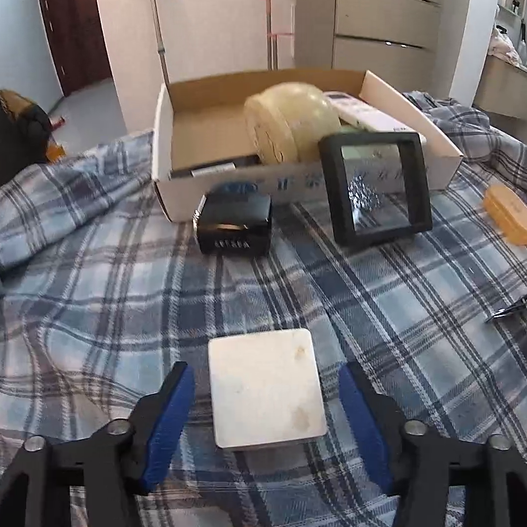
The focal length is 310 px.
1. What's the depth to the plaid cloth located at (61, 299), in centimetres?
Close to 16.7 centimetres.
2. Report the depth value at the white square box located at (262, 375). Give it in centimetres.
The depth is 12.2 centimetres.
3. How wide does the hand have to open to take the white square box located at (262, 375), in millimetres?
Around 44 millimetres, I'd say.
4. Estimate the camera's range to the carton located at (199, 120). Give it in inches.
Maybe 10.9 inches.
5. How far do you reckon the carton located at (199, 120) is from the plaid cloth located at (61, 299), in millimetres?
Roughly 222 millimetres.
